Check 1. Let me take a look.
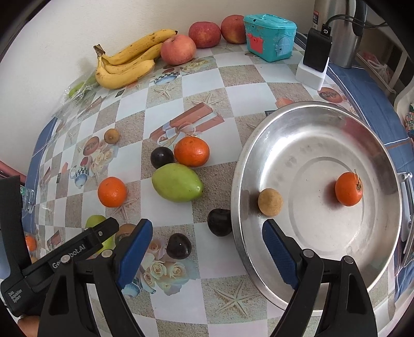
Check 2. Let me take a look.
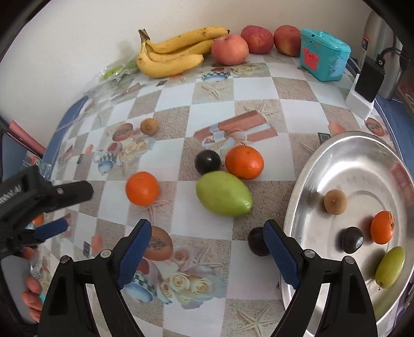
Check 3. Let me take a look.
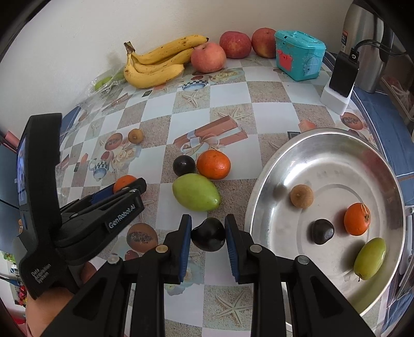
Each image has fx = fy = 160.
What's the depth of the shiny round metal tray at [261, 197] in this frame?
Around 14.2 cm.

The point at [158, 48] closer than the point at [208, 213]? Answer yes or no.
No.

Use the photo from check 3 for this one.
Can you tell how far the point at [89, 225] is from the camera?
Around 7.3 cm.

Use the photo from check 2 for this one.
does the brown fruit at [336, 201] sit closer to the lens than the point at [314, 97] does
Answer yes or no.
Yes.

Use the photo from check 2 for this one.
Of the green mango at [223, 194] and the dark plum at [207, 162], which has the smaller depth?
The green mango.

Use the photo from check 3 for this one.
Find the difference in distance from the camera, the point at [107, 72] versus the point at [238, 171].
Around 17.8 cm.

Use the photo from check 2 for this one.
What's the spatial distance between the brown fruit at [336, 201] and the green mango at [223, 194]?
Around 10.9 cm.

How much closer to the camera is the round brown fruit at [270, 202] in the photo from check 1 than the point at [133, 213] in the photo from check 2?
5.0 cm.

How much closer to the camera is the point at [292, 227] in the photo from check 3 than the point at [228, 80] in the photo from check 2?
8.2 cm.

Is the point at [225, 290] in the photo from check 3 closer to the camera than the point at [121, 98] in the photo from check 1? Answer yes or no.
Yes.

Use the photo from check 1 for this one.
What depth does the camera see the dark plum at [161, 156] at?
Around 17.1 cm.

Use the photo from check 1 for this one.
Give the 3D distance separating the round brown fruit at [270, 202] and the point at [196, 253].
Around 9.0 cm.

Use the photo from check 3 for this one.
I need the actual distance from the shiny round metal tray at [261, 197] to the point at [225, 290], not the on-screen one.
Around 10.9 cm.

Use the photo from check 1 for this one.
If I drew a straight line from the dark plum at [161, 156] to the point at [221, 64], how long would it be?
Around 21.0 cm.

